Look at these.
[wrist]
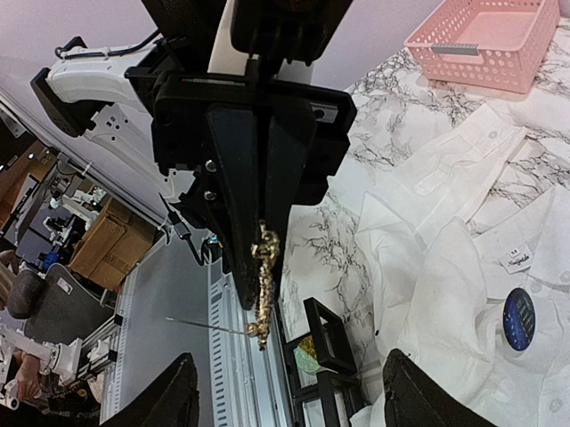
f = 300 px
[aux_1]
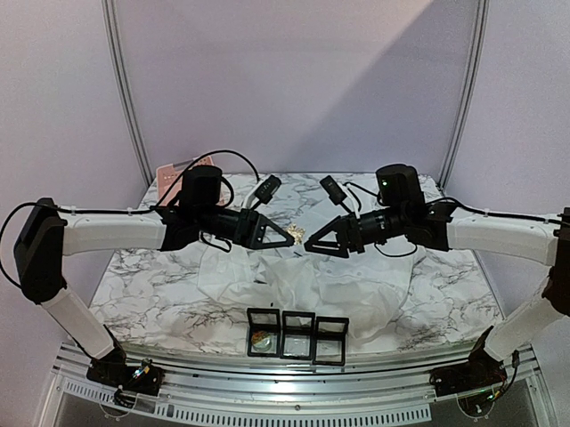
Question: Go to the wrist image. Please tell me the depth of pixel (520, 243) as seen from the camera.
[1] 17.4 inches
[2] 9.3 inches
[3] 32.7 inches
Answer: 2

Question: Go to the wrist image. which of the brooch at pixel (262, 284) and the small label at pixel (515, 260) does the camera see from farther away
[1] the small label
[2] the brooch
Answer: 1

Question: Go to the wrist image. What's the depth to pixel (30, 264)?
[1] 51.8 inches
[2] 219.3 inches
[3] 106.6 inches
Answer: 3

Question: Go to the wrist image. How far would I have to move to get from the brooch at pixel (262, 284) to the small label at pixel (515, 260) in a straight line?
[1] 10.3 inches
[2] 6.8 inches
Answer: 1

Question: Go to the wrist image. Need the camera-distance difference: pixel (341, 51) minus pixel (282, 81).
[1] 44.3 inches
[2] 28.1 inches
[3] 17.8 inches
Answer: 3

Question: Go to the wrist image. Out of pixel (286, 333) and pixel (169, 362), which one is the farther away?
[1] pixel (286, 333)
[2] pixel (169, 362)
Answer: 2

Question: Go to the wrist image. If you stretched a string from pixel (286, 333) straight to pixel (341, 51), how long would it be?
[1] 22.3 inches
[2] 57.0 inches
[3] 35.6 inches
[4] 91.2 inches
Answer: 1

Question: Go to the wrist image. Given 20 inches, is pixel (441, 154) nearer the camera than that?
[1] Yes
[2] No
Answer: 1

